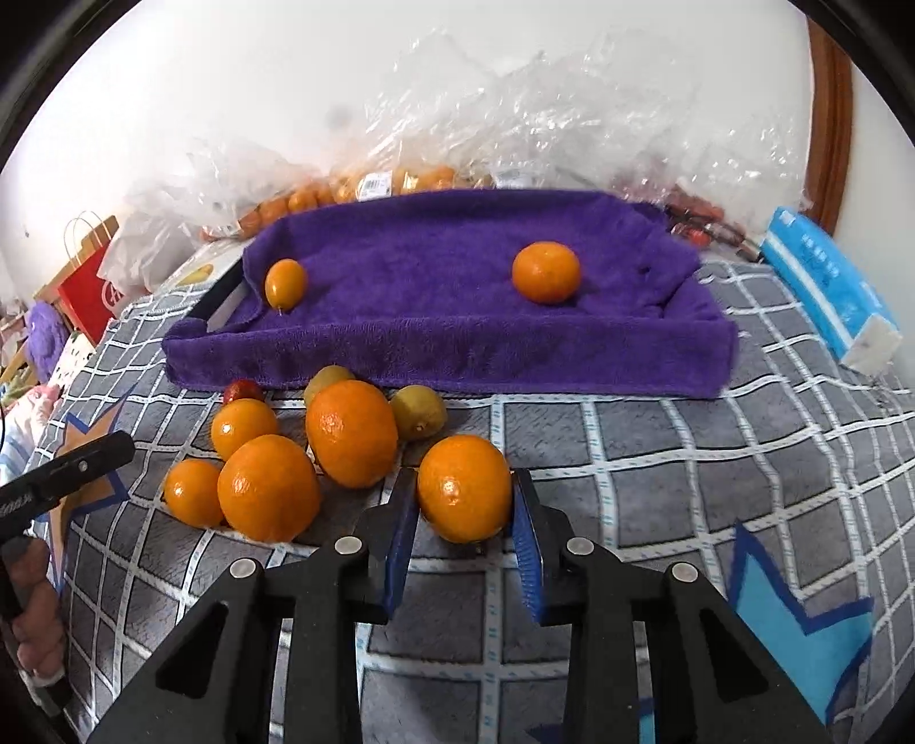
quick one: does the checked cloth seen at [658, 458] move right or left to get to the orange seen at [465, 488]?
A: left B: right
A: left

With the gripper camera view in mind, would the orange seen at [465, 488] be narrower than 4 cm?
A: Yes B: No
A: Yes

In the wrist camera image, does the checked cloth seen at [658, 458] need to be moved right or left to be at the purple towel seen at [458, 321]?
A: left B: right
A: left

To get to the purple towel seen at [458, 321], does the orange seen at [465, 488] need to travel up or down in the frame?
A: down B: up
B: up

